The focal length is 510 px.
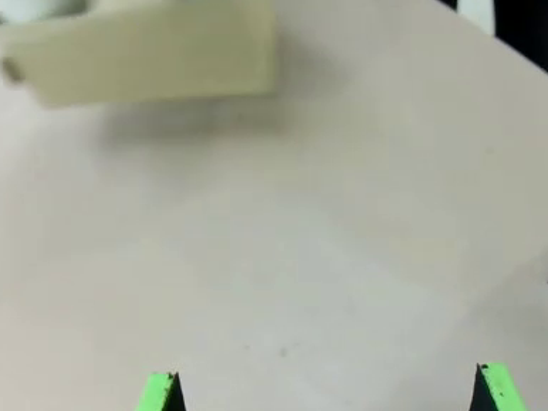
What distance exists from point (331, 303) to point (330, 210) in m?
0.07

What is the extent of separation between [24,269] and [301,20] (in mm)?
330

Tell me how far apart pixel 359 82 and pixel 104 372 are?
301 millimetres

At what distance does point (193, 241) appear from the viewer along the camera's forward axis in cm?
38.1

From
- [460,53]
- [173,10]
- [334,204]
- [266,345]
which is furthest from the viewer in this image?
[460,53]

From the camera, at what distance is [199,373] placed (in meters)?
0.34

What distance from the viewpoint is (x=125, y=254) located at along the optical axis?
389mm

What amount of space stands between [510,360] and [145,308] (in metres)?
0.26

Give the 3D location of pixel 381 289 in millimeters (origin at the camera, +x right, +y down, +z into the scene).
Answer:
(71, 56, 336)

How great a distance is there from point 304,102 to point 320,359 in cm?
20.5

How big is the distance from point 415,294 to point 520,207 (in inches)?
3.97

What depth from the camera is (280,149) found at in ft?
1.31

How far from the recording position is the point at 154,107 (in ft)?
1.47

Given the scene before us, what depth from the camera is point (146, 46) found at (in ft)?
1.05

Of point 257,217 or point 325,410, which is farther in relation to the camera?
point 257,217

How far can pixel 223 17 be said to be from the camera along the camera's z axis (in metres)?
0.30

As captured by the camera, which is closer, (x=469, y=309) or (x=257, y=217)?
(x=469, y=309)

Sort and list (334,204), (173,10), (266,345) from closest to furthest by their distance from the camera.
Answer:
(173,10), (266,345), (334,204)

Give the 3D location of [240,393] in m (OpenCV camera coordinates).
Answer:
(-0.023, 0.123, 0.325)

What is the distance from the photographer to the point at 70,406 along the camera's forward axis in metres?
0.34

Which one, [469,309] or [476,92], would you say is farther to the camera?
[476,92]

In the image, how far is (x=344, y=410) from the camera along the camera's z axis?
0.31 metres

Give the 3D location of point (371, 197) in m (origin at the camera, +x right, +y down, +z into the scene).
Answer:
(0.069, -0.006, 0.366)
